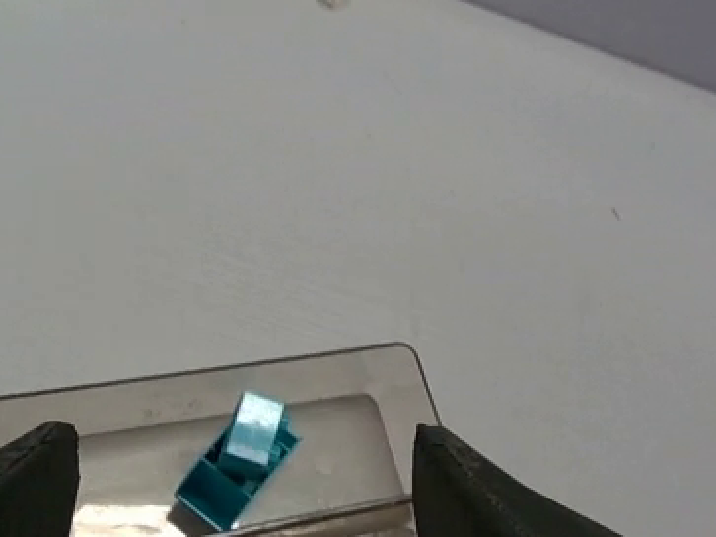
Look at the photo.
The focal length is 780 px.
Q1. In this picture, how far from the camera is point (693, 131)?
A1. 0.660 meters

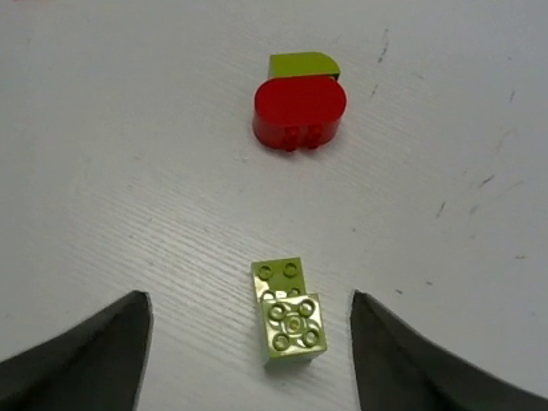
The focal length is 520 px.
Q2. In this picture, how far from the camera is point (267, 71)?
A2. 0.404 meters

